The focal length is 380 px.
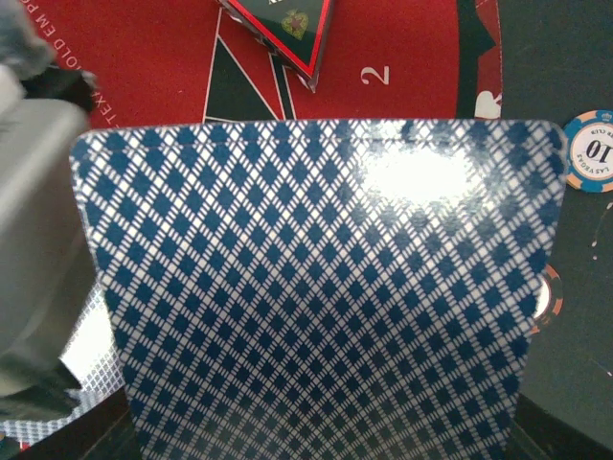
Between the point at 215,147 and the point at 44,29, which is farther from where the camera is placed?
the point at 44,29

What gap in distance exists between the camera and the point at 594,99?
182 millimetres

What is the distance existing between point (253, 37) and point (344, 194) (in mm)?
164

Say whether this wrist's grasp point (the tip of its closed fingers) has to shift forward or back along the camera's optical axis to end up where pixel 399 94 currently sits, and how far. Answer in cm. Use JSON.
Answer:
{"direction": "forward", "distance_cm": 8.7}

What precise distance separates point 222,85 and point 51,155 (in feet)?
0.47

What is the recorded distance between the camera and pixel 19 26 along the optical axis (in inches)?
2.47

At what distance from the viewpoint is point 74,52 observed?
0.18 meters

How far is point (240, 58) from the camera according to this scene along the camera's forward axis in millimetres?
183

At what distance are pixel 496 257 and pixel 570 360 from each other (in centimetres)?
18.9

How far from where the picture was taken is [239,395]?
6.3 cm

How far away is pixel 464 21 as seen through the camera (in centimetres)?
17.9

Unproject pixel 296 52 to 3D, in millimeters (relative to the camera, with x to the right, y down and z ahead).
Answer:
(-3, -83, 172)

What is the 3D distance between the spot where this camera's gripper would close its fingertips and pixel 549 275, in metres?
0.15

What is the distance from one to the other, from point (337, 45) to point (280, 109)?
0.04 metres

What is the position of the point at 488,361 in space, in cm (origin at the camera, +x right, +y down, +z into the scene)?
(2.7, 1.9, 5.3)

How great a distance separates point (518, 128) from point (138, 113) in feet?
0.60

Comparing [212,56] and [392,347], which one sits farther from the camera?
[212,56]

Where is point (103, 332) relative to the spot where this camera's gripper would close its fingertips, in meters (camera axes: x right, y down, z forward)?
(-0.101, 0.017, 0.088)

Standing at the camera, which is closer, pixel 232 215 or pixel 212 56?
pixel 232 215

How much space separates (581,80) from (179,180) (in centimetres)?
21.3

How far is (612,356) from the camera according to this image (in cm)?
18.8

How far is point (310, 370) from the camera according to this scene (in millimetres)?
55

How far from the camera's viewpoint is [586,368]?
0.19 meters

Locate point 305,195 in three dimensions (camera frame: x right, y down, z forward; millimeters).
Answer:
(0, -5, 49)

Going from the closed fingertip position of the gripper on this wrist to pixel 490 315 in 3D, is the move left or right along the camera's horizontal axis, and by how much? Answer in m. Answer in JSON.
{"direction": "right", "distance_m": 0.023}
